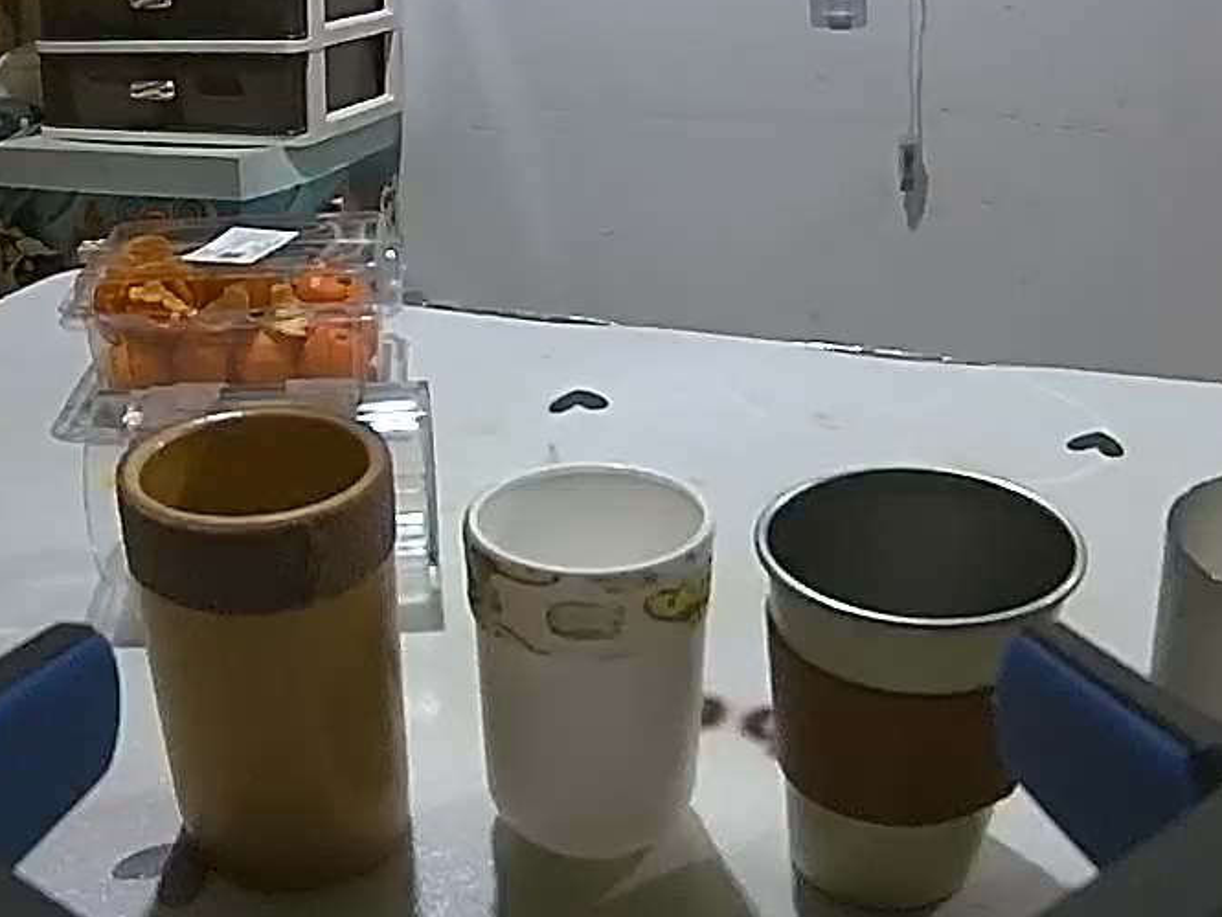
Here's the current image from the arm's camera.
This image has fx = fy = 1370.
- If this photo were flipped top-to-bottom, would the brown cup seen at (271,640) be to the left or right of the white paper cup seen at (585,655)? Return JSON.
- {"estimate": "left"}
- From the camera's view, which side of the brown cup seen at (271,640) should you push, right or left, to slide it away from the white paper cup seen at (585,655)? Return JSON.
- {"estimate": "right"}
